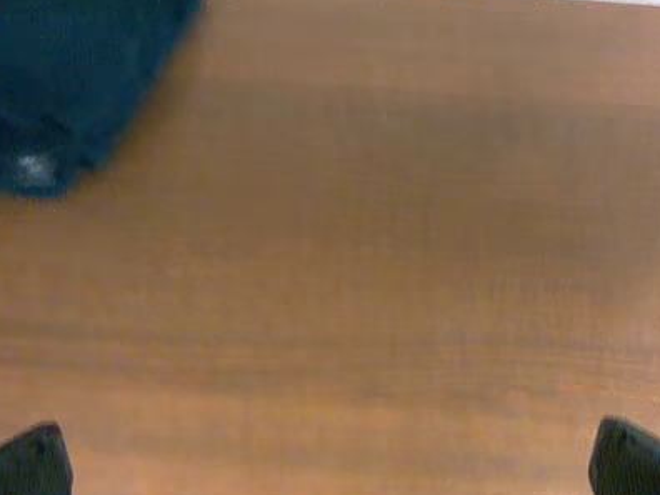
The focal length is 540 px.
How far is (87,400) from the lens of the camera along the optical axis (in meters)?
0.388

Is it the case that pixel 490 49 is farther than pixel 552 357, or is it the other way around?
pixel 490 49

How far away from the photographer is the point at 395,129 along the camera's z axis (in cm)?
47.9

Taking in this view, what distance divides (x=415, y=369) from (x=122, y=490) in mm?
223

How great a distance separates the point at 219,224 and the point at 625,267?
333mm

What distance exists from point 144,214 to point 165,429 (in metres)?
0.171

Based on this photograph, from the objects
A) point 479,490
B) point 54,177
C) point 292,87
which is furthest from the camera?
point 292,87

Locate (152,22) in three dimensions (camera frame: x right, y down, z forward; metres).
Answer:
(-0.152, -0.192, 0.467)

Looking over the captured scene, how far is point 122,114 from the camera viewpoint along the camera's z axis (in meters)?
0.443

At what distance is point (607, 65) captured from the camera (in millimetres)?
512

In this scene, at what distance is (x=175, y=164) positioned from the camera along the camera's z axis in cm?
46.1

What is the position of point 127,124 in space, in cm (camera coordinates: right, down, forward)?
(-17.7, -10.8, 47.6)

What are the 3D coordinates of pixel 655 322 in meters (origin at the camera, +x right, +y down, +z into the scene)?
(0.257, 0.059, 0.420)

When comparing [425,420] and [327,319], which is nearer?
[425,420]

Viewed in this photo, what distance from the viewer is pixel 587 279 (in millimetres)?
432

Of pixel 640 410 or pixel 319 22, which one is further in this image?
pixel 319 22

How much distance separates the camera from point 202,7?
0.524 m

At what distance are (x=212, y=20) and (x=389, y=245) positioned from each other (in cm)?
27.9

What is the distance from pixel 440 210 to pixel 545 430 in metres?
0.187

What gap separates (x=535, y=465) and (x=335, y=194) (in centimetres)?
25.7

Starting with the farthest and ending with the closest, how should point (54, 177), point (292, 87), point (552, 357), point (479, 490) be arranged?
point (292, 87) → point (54, 177) → point (552, 357) → point (479, 490)

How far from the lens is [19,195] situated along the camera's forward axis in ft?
1.466

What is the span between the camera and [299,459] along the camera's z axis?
377 millimetres
